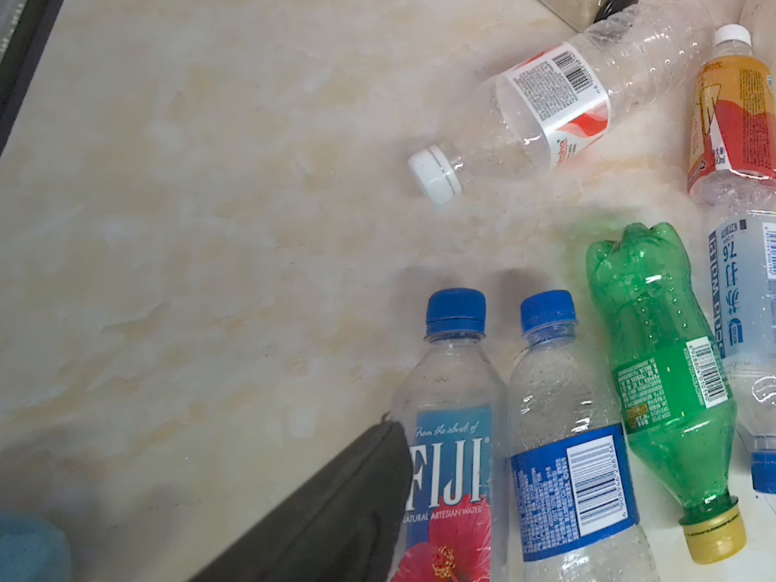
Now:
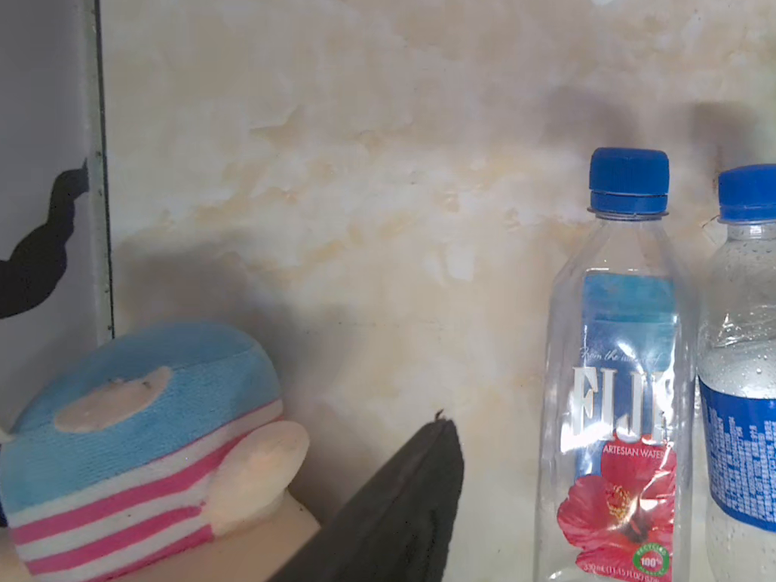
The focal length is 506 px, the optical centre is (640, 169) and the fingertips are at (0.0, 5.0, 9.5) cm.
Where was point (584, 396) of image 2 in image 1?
[417, 470]
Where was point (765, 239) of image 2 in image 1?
[551, 338]
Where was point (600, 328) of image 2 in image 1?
[431, 413]
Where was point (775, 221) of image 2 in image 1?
[557, 324]
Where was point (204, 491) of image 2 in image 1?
out of view
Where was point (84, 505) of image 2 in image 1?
out of view
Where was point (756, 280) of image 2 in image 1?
[546, 365]
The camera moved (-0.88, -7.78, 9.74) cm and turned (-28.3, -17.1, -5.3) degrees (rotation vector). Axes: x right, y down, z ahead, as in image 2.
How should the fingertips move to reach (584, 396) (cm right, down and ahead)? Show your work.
In image 1: (417, 470)
Lens distortion: small
With the camera's turn undone = (417, 470) rotated by (28.3, 17.1, 5.3) degrees = (589, 169)
Shift in y = 169 - 396 = -227 px
Pixels from centre = 169 - 169 = 0 px
Depth = (focal length * move down - pixels from centre * move ahead) / shift = (506 * (-7.78) - 0 * 9.74) / (-227) = (-3936.68 - 0) / (-227) = -3936.68 / (-227) = 17.3 cm
Right of the camera ~ -1.9 cm
Down from the camera ~ 7.3 cm
Offset = (right, down, depth) - fingertips = (-1.9, 7.3, 17.3) - (0.0, 5.0, 9.5) = (-1.9, 2.3, 7.8) cm
Between the fingers? no
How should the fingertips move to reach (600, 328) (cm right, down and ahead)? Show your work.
In image 1: (431, 413)
Lens distortion: small
With the camera's turn undone = (431, 413) rotated by (28.3, 17.1, 5.3) degrees = (598, 128)
Shift in y = 128 - 328 = -200 px
Pixels from centre = 128 - 169 = -41 px
Depth = (focal length * move down - pixels from centre * move ahead) / shift = (506 * (-7.78) - (-41) * 9.74) / (-200) = (-3936.68 - (-399.34)) / (-200) = -3537.34 / (-200) = 17.7 cm
Right of the camera ~ -1.4 cm
Down from the camera ~ 5.2 cm
Offset = (right, down, depth) - fingertips = (-1.4, 5.2, 17.7) - (0.0, 5.0, 9.5) = (-1.4, 0.2, 8.2) cm
Between the fingers? no
